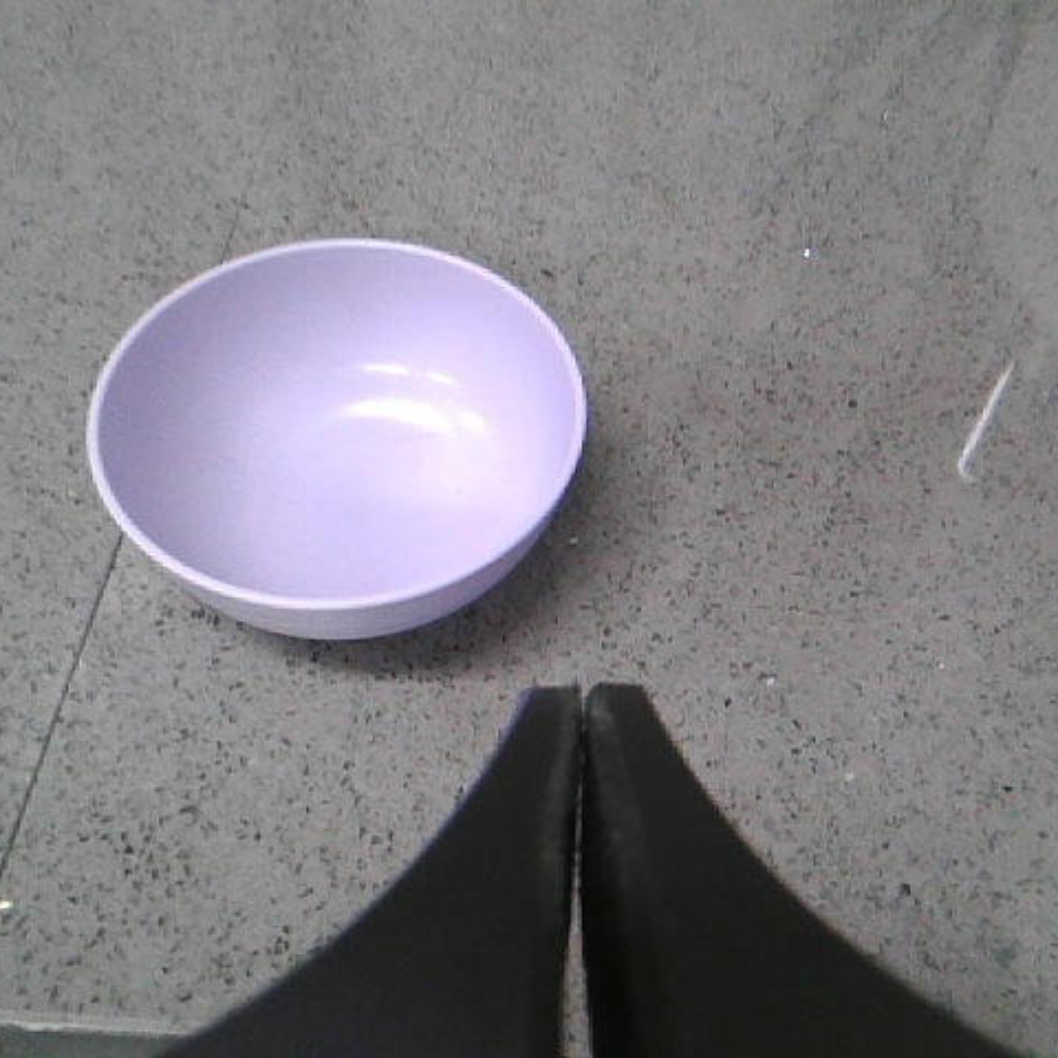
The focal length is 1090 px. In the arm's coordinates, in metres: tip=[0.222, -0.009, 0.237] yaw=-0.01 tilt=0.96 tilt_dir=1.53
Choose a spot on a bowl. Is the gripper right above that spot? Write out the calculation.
Bowl: at (336, 428)
Where the gripper would land: (536, 1019)
Offset right in the image ≈ -0.070 m
Offset up in the image ≈ 0.169 m
Image right, in the arm's axes = (cos(yaw), sin(yaw)) = (cos(-0.01), sin(-0.01)) = (1.000, -0.010)
Image up, in the arm's axes = (-sin(yaw), cos(yaw)) = (0.010, 1.000)
Move = offset right × image right + offset up × image up = -0.070 × (1.000, -0.010) + 0.169 × (0.010, 1.000) = (-0.068, 0.170) m
Target = tip + move = (0.222, -0.009) + (-0.068, 0.170) = (0.154, 0.161) m
Length of the move = √((-0.068)² + 0.170²) = 0.183 m
Lined up (within 0.02 m)? 0.183 ≥ 0.02, so no
